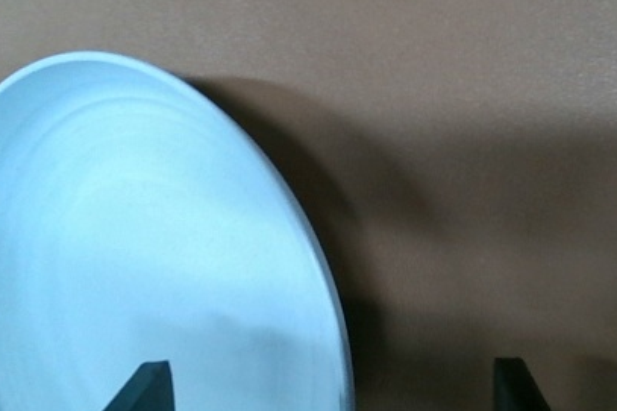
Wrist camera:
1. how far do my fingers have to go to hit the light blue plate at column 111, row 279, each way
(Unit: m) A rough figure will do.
0.09 left; 0.00 up; 0.07 forward
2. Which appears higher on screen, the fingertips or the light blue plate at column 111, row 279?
the light blue plate at column 111, row 279
